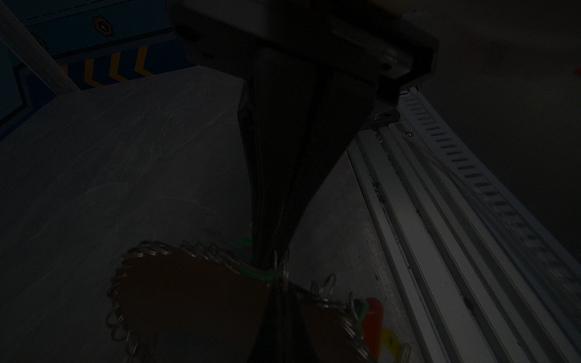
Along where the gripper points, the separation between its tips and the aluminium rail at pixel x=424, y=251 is 0.071 metres.
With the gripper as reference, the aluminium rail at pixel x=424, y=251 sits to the right.
